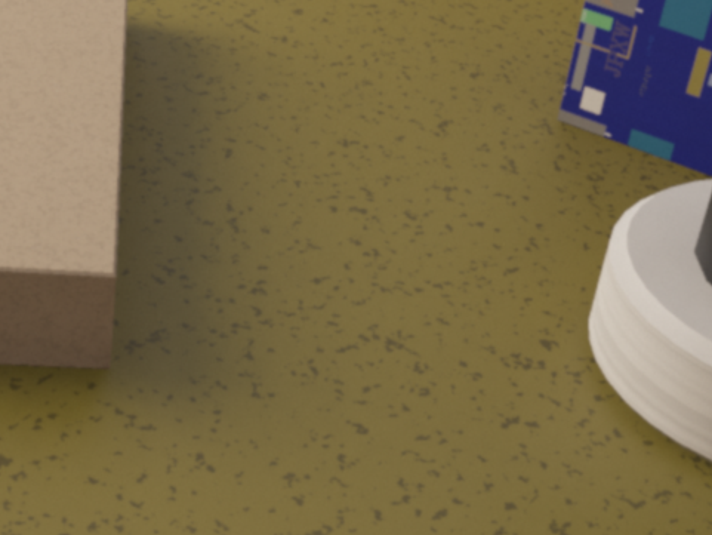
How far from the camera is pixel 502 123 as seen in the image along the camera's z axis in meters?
0.579

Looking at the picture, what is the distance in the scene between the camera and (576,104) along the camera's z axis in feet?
1.902

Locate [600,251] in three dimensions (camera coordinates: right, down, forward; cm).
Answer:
(7.9, -0.5, 51.5)

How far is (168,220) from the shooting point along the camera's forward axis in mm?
495

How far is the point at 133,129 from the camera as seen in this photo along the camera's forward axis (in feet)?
1.768

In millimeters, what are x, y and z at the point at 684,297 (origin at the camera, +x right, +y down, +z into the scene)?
(89, 8, 433)

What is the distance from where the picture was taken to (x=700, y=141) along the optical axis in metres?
0.562

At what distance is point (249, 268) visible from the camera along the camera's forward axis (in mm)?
479

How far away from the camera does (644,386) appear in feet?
1.426

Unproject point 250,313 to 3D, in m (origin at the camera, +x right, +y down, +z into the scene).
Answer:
(-0.030, 0.013, 0.460)

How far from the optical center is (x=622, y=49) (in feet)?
1.843

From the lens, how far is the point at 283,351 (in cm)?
44.7
